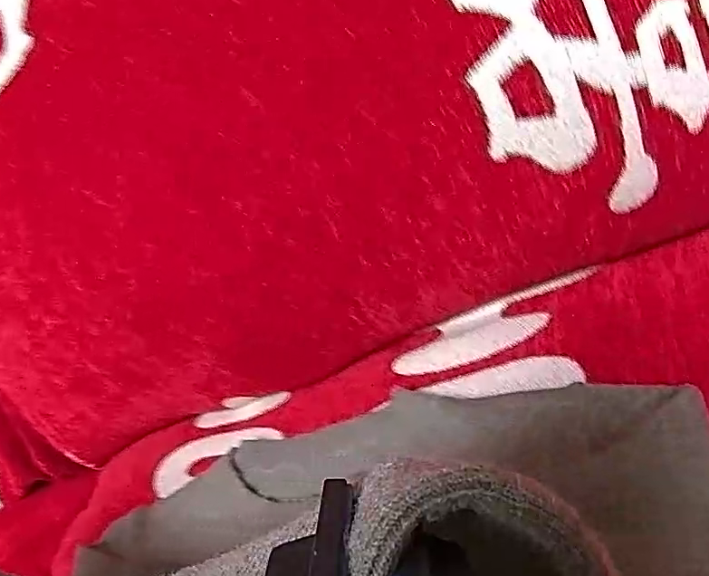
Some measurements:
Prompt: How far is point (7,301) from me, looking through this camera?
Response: 37.5 cm.

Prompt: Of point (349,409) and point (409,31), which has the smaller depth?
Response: Point (409,31).

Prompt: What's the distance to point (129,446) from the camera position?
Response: 48.7 cm.

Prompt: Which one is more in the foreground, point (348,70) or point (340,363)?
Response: Point (348,70).

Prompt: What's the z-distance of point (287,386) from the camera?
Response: 39.3 cm.

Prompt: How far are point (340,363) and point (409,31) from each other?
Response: 22.1 cm.

